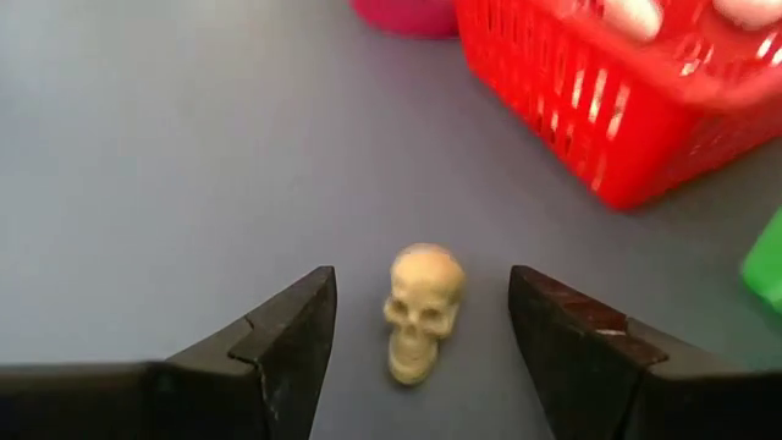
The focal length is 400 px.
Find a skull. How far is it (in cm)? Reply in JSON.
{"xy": [428, 275], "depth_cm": 10.1}
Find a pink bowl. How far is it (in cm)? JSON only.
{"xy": [408, 22], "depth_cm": 17.8}
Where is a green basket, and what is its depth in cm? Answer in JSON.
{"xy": [761, 270], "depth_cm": 10.2}
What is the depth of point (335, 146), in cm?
15.8
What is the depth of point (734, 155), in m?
0.12
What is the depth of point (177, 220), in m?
0.15
